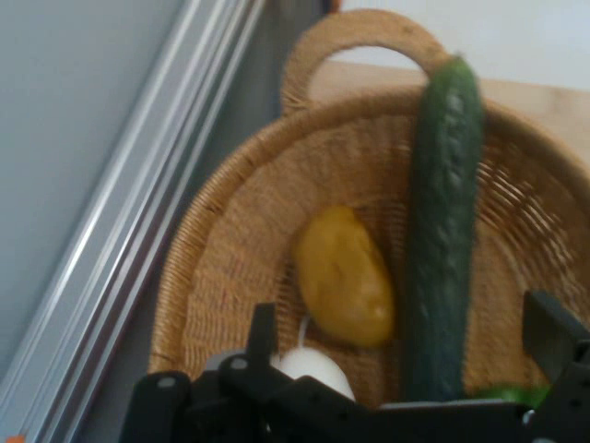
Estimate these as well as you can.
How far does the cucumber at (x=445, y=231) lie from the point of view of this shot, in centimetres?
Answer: Looks like 30.3 centimetres.
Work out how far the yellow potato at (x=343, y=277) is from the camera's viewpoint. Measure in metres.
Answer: Close to 0.335 metres.
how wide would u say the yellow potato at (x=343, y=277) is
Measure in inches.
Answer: Around 2.2 inches, I'd say.
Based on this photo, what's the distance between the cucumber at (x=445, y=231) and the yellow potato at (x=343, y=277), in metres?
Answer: roughly 0.068 metres
